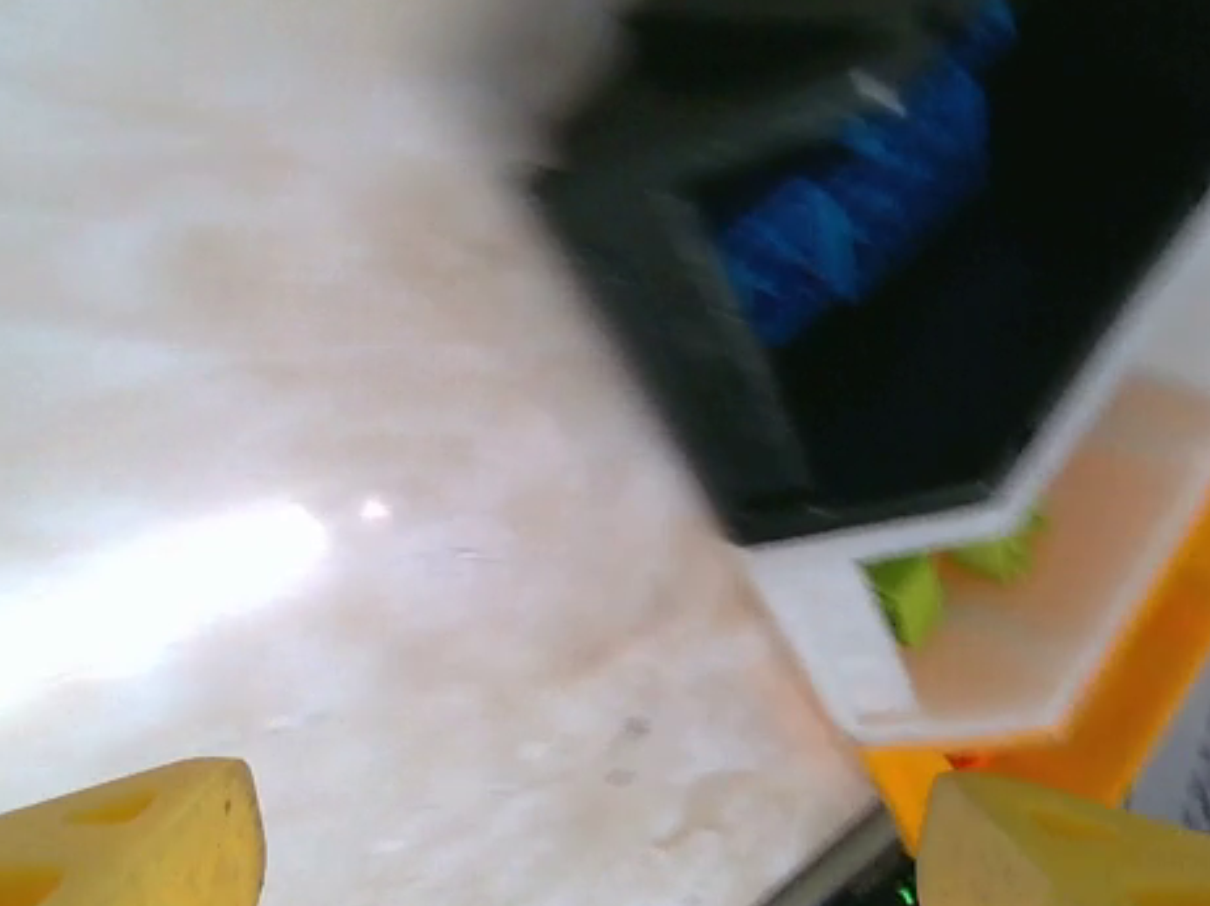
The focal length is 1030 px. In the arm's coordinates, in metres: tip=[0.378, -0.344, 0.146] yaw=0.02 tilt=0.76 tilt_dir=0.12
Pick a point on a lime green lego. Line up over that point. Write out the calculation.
Lime green lego: at (907, 587)
Going straight down, the gripper lands at: (97, 434)
Error right in the image ~ 0.216 m
Error up in the image ~ -0.097 m
Image right, in the arm's axes = (cos(yaw), sin(yaw)) = (cos(0.02), sin(0.02)) = (1.000, 0.020)
Image up, in the arm's axes = (-sin(yaw), cos(yaw)) = (-0.020, 1.000)
Move = error right * image right + error up * image up = 0.216 * (1.000, 0.020) + (-0.097) * (-0.020, 1.000) = (0.218, -0.093) m
Target = tip + move = (0.378, -0.344) + (0.218, -0.093) = (0.596, -0.437) m
Distance to move = sqrt(0.218**2 + (-0.093)**2) = 0.237 m
Lined up already (within 0.02 m)? 0.237 >= 0.02, so no
